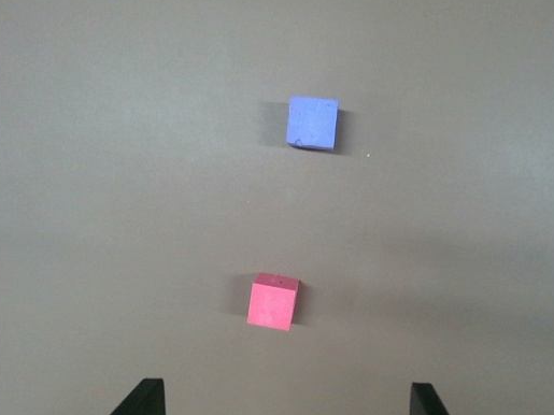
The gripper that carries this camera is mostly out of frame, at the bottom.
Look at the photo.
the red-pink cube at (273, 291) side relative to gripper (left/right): left
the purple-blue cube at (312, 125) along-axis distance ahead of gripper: 38.1cm
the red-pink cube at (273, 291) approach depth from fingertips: 40.1cm
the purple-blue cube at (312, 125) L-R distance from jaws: 0.7cm to the right
